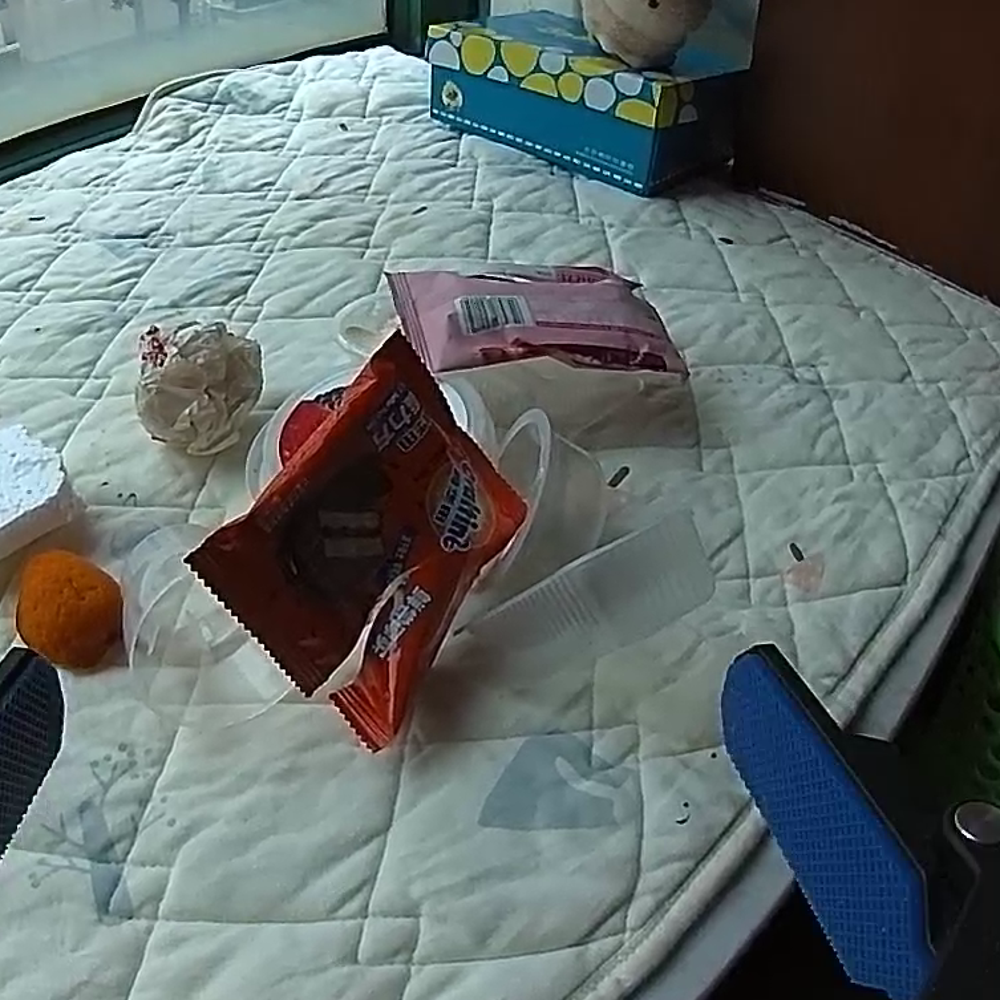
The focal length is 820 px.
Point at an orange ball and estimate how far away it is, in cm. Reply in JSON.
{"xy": [67, 598], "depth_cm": 27.4}
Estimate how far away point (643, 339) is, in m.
0.34
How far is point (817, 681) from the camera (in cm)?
25.4
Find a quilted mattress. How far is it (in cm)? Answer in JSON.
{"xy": [243, 975], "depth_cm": 19.1}
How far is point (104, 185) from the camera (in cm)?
60.8
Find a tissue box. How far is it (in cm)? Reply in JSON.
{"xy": [531, 83], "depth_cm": 56.4}
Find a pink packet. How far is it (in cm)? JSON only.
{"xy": [583, 316], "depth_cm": 34.5}
